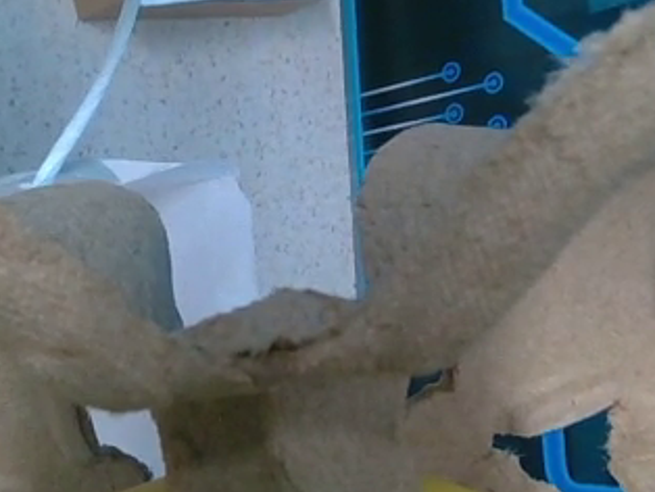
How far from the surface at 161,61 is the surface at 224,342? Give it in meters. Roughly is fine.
Just about 0.54 m.
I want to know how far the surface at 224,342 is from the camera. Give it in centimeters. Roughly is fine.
Maybe 6 cm.
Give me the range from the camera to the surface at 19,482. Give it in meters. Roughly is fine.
Depth: 0.09 m.
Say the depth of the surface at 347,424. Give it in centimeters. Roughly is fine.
About 6 cm.
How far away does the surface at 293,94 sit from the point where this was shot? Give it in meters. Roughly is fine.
Looks like 0.68 m.
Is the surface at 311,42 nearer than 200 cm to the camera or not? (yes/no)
Yes.
